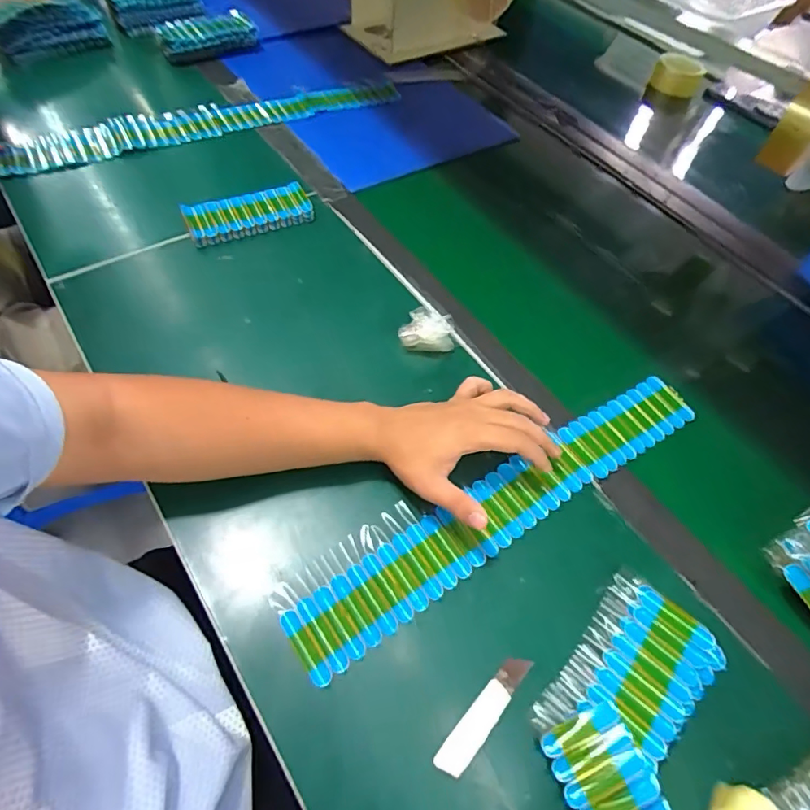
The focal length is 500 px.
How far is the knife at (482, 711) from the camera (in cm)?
37.5
